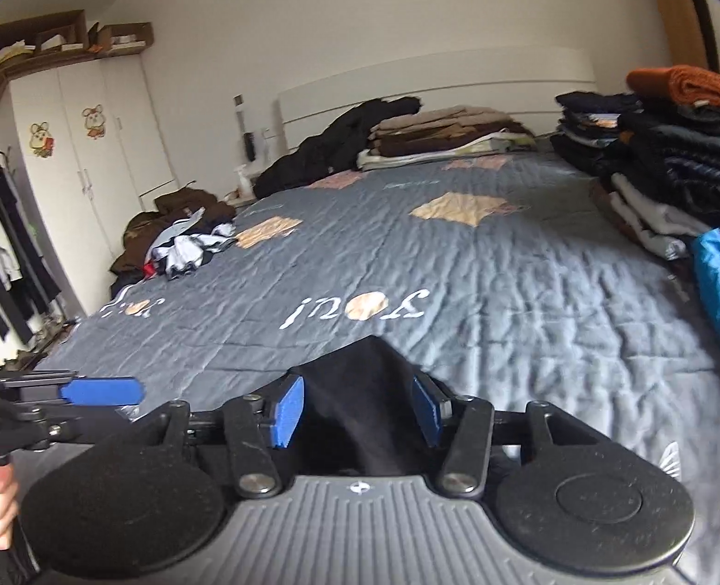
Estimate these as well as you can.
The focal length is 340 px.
> What is the range offset of the wardrobe at pixel column 84, row 141 behind the grey quilt at pixel column 454, row 266?
Just about 98.7 centimetres.
> I wonder if the spot at pixel column 340, row 524 is further away from the camera than the spot at pixel column 396, row 66. Reply YES or NO.
NO.
> Report the depth value at the spot at pixel column 398, row 254.
The camera is 57.7 centimetres from the spot at pixel column 398, row 254.
